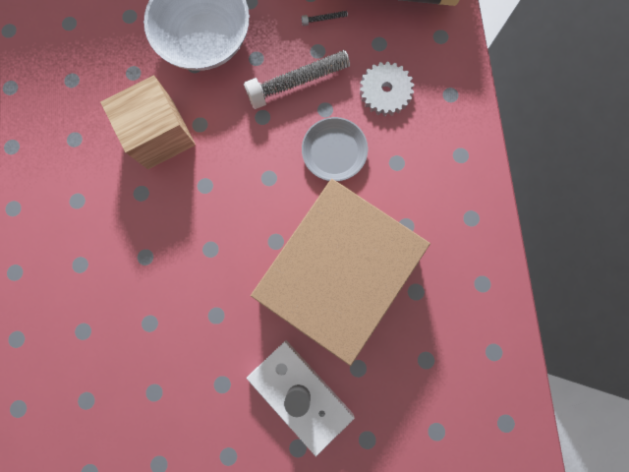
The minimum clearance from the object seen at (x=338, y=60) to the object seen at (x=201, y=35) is 24 mm.
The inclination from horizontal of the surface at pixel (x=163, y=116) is 0 degrees.
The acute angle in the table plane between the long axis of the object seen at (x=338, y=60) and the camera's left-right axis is 22 degrees.
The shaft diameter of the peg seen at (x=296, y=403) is 20 mm.
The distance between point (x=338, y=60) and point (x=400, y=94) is 64 mm.
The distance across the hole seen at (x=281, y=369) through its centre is 10 mm.
